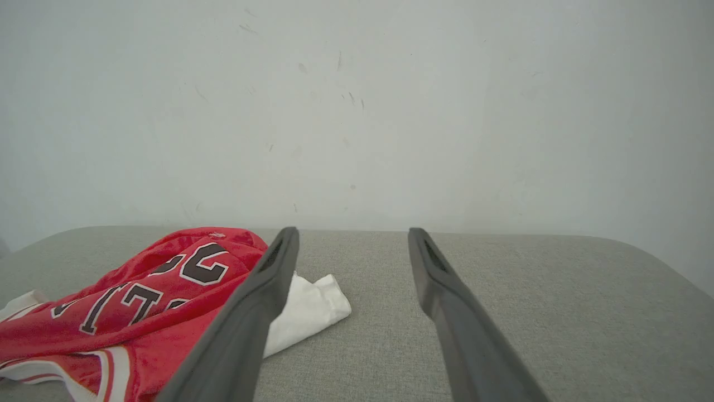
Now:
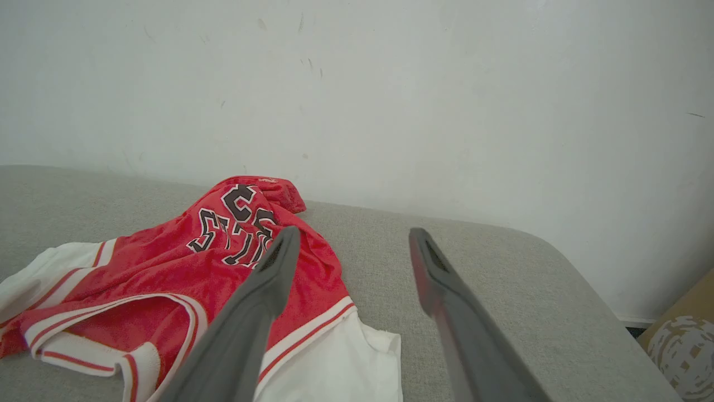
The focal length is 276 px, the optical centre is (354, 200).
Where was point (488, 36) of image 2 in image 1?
[529, 39]
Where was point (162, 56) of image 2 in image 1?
[213, 110]
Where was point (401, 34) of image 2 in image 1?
[439, 53]
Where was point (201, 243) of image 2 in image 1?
hidden
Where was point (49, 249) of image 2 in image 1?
hidden
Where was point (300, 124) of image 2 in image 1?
[345, 155]
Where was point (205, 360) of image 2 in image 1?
on the gripper
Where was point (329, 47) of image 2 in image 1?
[368, 77]
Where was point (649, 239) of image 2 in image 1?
out of view
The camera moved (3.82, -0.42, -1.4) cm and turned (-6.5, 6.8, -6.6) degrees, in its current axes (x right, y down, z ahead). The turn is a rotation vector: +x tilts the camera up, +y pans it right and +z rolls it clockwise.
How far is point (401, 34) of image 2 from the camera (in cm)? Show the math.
Same point in image 1: (439, 53)
Lens distortion: small
With the camera's turn undone = (439, 53) rotated by (6.5, -6.8, 6.6) degrees = (427, 26)
Shift in x = 427 − 401 = 26 px
Pixels from centre = 427 − 354 = 73 px
Depth = (focal length × move right − pixels from centre × move ahead) ÷ shift = (276 × 3.82 − 73 × (-1.4)) ÷ 26 = (1054.32 − (-102.2)) ÷ 26 = 1156.52 ÷ 26 = 44.5 cm
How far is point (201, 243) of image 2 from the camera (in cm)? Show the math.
Same point in image 1: hidden, so can't triangulate
Estimated depth ≈ 30.9 cm
